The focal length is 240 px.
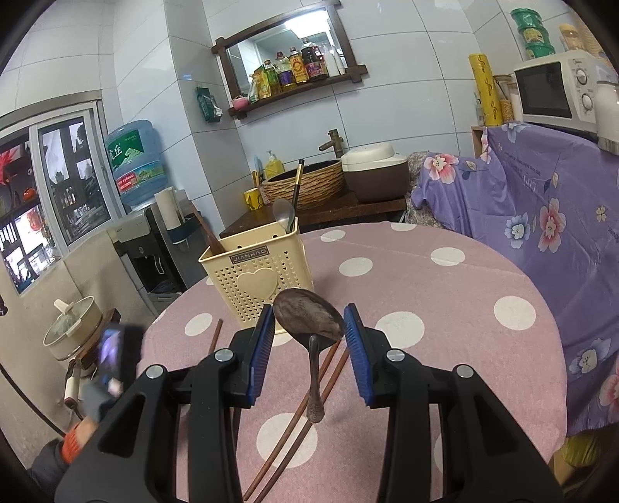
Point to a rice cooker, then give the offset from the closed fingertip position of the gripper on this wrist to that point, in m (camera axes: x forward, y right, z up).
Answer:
(375, 174), offset (0.596, 0.213, 0.281)

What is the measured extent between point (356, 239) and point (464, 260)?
274mm

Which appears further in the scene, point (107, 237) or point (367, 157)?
point (107, 237)

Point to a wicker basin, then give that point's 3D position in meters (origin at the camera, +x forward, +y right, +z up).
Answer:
[310,186], at (0.875, 0.002, 0.240)

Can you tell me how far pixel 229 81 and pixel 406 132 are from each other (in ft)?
3.364

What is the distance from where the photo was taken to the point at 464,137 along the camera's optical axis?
0.956m

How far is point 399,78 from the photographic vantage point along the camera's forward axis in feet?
2.973

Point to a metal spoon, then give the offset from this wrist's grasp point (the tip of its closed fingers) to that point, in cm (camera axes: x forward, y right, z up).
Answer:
[284, 217], offset (21.0, -3.6, 8.4)

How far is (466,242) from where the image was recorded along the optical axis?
42.3 centimetres

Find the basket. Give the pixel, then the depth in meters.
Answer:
(257,279), 0.315 meters

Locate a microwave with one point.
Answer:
(553,93)

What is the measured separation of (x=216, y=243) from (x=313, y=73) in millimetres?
1004

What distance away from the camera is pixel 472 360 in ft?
0.682

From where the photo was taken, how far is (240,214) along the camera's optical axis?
120.6cm

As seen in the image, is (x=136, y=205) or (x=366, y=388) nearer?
(x=366, y=388)

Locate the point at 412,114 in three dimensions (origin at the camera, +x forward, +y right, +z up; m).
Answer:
(0.984, 0.525, 0.687)

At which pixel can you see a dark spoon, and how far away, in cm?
(310, 321), 11.6 cm

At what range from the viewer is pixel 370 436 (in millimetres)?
177

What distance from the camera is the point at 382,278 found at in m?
0.415

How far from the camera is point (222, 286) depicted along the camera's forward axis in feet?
1.052

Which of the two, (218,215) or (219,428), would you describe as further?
(218,215)

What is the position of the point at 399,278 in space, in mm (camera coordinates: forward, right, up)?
(397, 159, -49)

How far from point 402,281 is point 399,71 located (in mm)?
1113
